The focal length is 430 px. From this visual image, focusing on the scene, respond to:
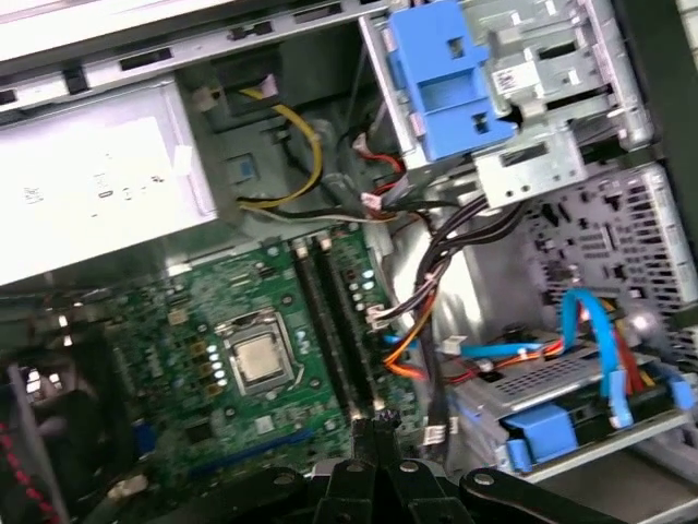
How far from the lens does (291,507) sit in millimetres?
102

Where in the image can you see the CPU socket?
[257, 361]

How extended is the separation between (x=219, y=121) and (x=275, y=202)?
79 millimetres

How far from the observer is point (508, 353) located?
34.0 centimetres

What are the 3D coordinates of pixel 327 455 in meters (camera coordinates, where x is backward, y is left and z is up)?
(-0.373, 0.017, -0.162)

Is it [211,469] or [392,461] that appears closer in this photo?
[392,461]

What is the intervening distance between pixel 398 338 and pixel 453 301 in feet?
0.29

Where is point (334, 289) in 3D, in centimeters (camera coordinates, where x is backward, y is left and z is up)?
(-36.8, 1.1, -1.9)

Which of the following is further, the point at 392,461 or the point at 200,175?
the point at 200,175

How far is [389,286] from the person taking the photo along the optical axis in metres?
0.39

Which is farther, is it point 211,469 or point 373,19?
point 211,469

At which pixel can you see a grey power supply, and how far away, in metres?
(87, 186), 0.224 metres

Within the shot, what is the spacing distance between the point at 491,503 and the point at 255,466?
318 millimetres

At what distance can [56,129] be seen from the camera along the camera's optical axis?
223 millimetres

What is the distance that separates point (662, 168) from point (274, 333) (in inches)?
11.55

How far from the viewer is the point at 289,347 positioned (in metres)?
0.37

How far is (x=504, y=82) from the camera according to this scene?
24.1cm

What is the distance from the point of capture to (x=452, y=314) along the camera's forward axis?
1.332ft

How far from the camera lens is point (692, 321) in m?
0.24
